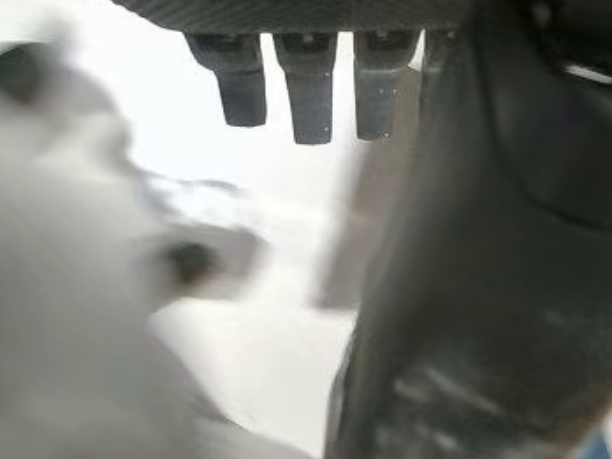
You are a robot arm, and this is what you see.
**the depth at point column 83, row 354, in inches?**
4.4 in

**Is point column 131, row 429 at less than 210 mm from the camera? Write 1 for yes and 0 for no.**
1

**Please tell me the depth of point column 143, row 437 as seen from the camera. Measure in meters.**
0.107 m

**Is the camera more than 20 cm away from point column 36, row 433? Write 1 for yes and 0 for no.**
0

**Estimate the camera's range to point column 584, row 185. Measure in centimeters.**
4.5 cm

